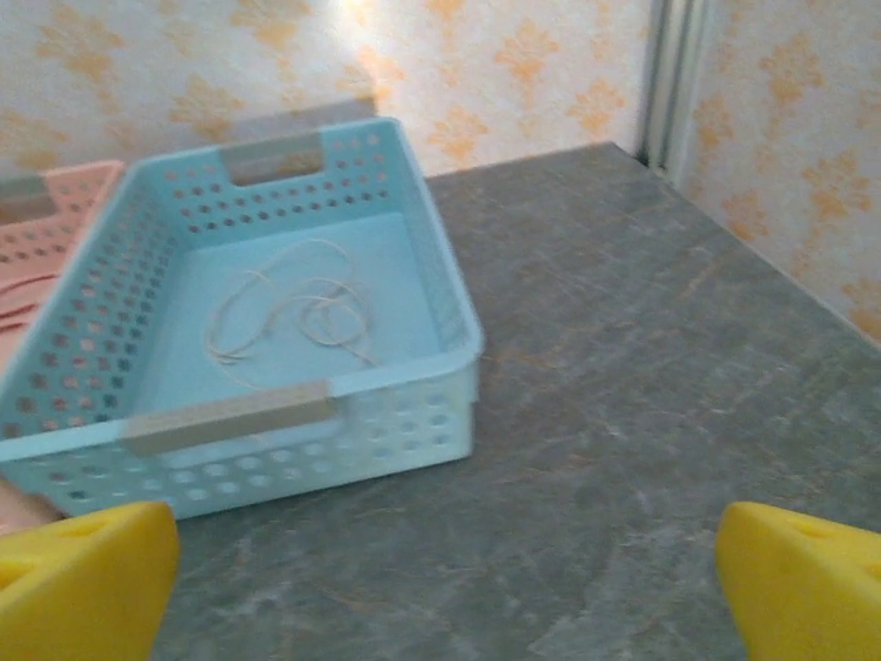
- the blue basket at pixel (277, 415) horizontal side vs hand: left
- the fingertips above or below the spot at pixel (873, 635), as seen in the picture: above
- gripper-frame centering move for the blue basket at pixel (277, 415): left: 6.6 cm; down: 4.9 cm
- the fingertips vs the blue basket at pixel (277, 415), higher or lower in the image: lower
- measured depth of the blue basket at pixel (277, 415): 20.7 cm
